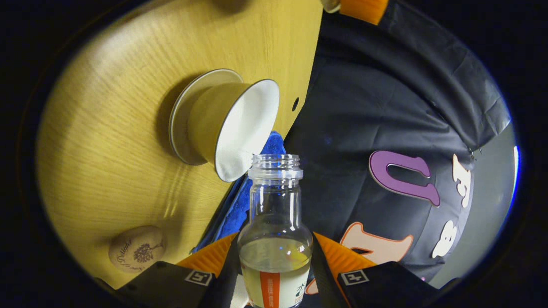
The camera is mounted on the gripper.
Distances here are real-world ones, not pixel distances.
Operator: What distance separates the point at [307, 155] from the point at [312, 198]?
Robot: A straight line from the point at [307, 155] to the point at [312, 198] would be 7.5 inches long.
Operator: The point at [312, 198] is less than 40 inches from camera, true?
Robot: Yes.
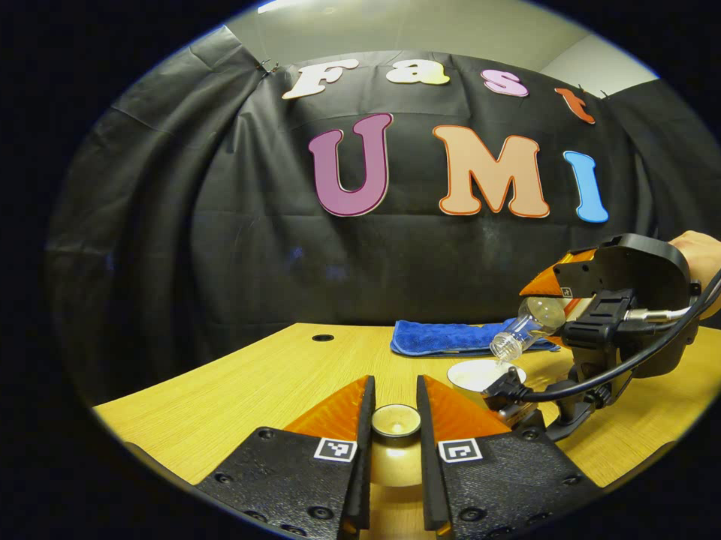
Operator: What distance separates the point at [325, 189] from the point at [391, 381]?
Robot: A straight line from the point at [325, 189] to the point at [391, 381] would be 22.6 inches long.
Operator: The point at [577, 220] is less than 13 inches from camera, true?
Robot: No.
